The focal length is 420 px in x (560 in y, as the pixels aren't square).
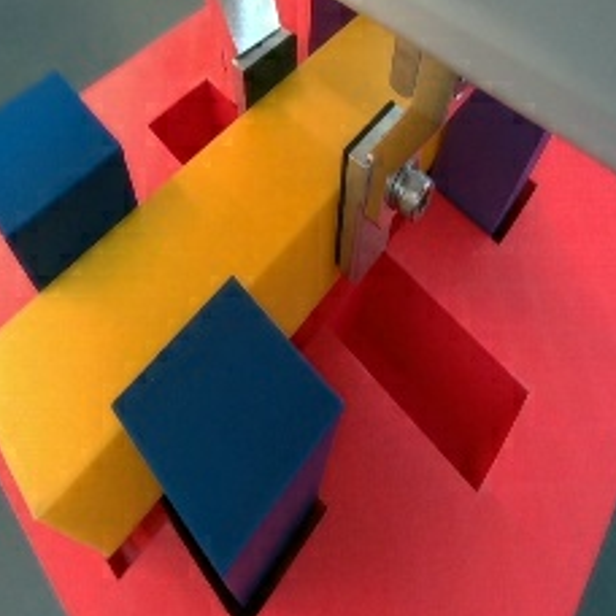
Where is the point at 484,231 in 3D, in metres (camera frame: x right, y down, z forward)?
(0.069, -0.023, 0.167)

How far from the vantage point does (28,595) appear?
0.154m

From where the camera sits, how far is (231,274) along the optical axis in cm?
10.0

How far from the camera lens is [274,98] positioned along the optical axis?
128mm

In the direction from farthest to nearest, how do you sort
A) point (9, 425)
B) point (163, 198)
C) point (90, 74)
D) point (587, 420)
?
point (90, 74) → point (587, 420) → point (163, 198) → point (9, 425)

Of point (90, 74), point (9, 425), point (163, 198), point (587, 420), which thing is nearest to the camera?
point (9, 425)

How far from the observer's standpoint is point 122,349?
0.090 meters

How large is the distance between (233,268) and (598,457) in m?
0.121

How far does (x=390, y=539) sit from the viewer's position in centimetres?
12.1

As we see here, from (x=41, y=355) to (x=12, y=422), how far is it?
0.039ft

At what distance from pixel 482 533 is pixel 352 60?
116mm

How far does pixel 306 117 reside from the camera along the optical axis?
0.125 m

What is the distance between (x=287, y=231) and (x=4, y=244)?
0.115 metres

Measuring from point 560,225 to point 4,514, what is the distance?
23.9cm

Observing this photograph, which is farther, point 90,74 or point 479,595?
point 90,74

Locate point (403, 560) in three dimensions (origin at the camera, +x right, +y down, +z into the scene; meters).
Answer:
(0.027, 0.053, 0.120)

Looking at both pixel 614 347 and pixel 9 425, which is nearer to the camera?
pixel 9 425

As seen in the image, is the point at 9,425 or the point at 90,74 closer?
the point at 9,425

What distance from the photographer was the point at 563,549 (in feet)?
0.406

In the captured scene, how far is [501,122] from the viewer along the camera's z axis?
0.464ft

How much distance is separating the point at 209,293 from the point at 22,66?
0.256 meters

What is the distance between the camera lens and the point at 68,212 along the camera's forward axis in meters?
0.093

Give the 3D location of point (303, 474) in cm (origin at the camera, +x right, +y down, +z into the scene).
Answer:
(-0.1, 2.2, 7.6)
